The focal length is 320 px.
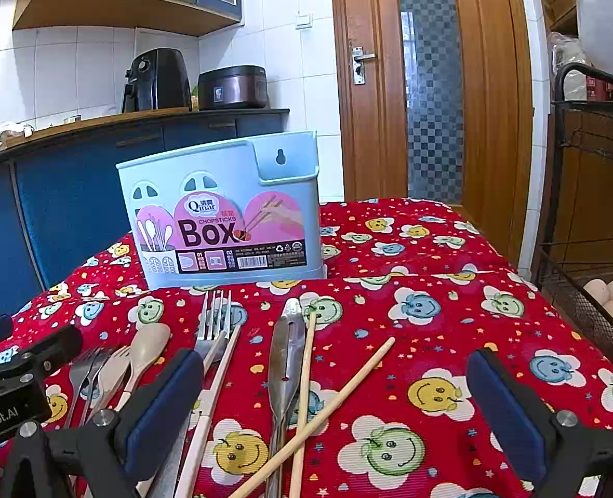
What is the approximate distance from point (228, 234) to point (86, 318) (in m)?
0.166

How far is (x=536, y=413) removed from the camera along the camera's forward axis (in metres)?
0.059

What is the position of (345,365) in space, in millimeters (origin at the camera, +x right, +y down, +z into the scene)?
(23, 71, 183)

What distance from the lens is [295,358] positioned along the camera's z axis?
0.190 m

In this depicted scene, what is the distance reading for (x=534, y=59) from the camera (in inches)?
35.94

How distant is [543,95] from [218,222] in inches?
56.12

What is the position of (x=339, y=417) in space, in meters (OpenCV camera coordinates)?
(0.015, 0.085, 0.145)

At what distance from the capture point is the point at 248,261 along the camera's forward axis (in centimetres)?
27.8

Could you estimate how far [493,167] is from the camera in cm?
118.0

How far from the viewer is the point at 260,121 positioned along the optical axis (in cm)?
128.8

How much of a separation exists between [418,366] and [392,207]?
0.328m

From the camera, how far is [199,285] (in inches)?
11.49

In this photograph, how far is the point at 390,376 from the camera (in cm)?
16.7

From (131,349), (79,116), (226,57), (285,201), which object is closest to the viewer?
(131,349)

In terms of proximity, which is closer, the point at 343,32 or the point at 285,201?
the point at 285,201

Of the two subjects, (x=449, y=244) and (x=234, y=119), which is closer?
(x=449, y=244)

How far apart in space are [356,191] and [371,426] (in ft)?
4.549

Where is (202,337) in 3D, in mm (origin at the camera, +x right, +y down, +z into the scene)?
(-78, 65, 223)

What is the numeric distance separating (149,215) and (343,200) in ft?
4.323

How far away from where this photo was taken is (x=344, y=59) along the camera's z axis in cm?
123.8

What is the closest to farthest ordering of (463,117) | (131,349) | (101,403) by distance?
1. (101,403)
2. (131,349)
3. (463,117)

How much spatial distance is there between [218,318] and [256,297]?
36mm

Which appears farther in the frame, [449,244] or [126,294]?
[449,244]
